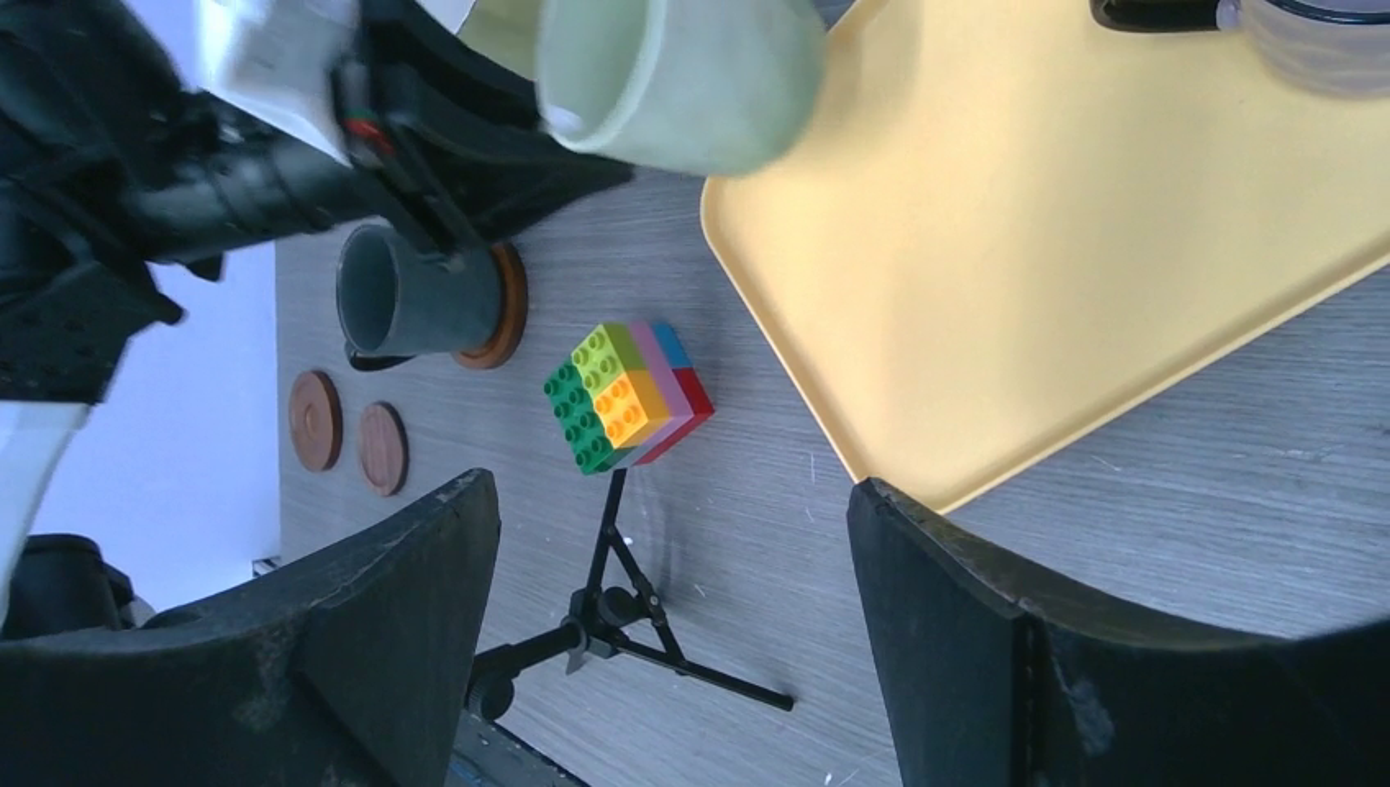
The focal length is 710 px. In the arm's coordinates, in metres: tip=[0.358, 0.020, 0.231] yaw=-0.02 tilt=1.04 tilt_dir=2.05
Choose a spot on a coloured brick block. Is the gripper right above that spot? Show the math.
Coloured brick block: at (605, 356)
Spot straight below the gripper: (980, 437)
Offset right in the image ≈ -0.185 m
Offset up in the image ≈ 0.039 m
Image right, in the arm's axes = (cos(yaw), sin(yaw)) = (cos(-0.02), sin(-0.02)) = (1.000, -0.020)
Image up, in the arm's axes = (-sin(yaw), cos(yaw)) = (0.020, 1.000)
Move = offset right × image right + offset up × image up = -0.185 × (1.000, -0.020) + 0.039 × (0.020, 1.000) = (-0.184, 0.043) m
Goal = tip + move = (0.358, 0.020) + (-0.184, 0.043) = (0.174, 0.063) m
Distance to move = √((-0.184)² + 0.043²) = 0.189 m
Lined up (within 0.02 m)? 0.189 ≥ 0.02, so no
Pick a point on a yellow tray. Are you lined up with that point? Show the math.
Yellow tray: at (1064, 204)
Spot straight below the gripper: (980, 437)
Offset right in the image ≈ 0.035 m
Offset up in the image ≈ 0.098 m
Image right, in the arm's axes = (cos(yaw), sin(yaw)) = (cos(-0.02), sin(-0.02)) = (1.000, -0.020)
Image up, in the arm's axes = (-sin(yaw), cos(yaw)) = (0.020, 1.000)
Move = offset right × image right + offset up × image up = 0.035 × (1.000, -0.020) + 0.098 × (0.020, 1.000) = (0.037, 0.097) m
Goal = tip + move = (0.358, 0.020) + (0.037, 0.097) = (0.395, 0.117) m
Distance to move = √(0.037² + 0.097²) = 0.104 m
Lined up (within 0.02 m)? 0.104 ≥ 0.02, so no
